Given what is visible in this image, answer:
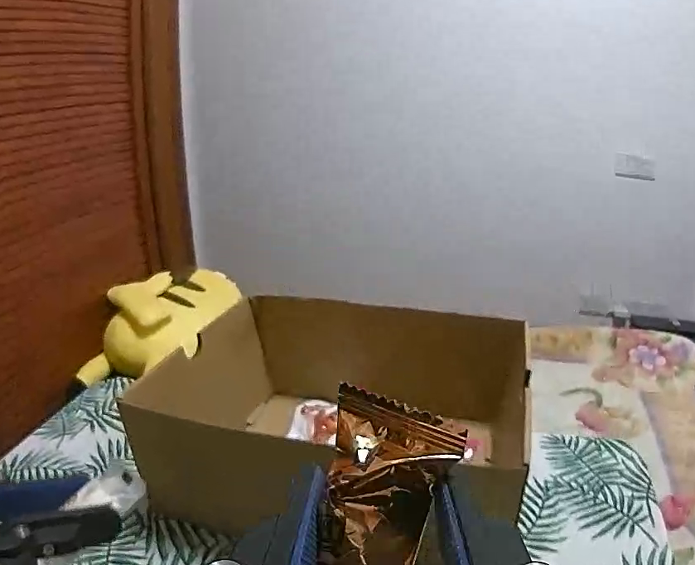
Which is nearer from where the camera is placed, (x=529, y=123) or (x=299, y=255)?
(x=529, y=123)

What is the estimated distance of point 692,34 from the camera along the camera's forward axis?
1.495 meters

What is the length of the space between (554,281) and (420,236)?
23.43 inches

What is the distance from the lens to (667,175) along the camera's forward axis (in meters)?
1.717

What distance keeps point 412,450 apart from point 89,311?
1.139 meters

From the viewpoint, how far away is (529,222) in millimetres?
1963

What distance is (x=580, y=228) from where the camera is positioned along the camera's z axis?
1.904 m

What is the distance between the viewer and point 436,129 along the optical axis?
1947mm

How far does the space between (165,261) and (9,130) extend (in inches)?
24.12

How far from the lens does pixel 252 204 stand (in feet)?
7.499

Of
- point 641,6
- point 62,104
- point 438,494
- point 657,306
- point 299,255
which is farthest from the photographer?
point 299,255

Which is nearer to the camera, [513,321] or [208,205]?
[513,321]

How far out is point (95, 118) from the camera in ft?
3.432

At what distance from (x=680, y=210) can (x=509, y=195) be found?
72.7 cm

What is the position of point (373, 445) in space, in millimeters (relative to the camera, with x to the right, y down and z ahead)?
(6, 37, 112)

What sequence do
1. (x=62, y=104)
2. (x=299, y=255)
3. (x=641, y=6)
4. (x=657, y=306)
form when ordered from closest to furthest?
1. (x=62, y=104)
2. (x=641, y=6)
3. (x=657, y=306)
4. (x=299, y=255)

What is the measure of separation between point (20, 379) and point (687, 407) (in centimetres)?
144.0

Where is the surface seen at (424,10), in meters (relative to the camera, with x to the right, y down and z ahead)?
(0.283, -1.081, 1.792)

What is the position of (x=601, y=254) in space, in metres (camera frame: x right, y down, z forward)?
(1.037, -0.137, 1.911)

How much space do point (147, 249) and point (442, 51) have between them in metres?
1.324

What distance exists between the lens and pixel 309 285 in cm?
234.0

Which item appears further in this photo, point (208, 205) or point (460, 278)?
point (208, 205)

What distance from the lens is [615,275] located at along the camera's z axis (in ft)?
6.298
